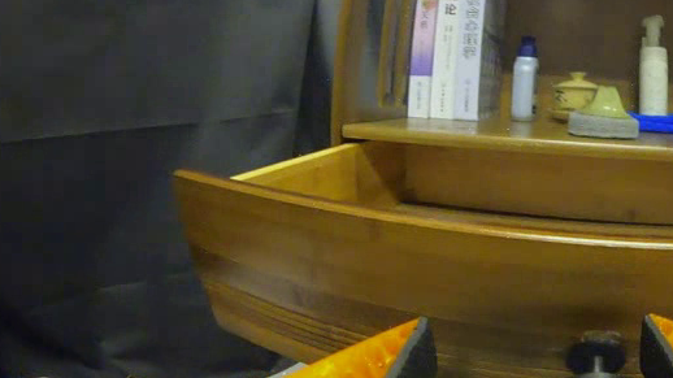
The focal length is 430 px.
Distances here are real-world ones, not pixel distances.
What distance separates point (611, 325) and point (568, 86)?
18.44 inches

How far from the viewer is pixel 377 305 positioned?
0.20 meters

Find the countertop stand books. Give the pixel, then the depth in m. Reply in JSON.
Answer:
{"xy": [456, 42], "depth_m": 0.525}

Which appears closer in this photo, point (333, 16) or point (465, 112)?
point (465, 112)

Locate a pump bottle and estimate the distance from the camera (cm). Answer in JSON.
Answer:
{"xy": [652, 68], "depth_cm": 45.3}

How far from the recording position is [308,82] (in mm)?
1069

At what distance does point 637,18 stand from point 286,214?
2.174 ft

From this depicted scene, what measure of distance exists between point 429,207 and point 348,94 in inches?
7.74

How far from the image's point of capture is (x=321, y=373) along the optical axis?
0.12 meters

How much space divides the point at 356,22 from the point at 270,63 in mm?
645

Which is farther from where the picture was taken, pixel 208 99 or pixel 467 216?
pixel 208 99

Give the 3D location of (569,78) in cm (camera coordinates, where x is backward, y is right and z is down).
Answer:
(-59.4, 37.1, -20.9)

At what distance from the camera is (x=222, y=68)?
3.144 ft

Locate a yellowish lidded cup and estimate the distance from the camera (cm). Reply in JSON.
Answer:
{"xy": [576, 91], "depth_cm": 49.3}

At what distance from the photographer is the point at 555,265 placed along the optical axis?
14.9 cm

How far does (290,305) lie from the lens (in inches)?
9.48

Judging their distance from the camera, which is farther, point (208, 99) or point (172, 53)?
point (208, 99)

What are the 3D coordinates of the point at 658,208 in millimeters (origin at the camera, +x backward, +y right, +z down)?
(-378, 353, 35)

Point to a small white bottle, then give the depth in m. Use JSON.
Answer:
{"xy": [524, 83], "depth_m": 0.529}

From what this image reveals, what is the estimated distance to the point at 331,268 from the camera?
212 mm

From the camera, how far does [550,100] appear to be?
0.62m
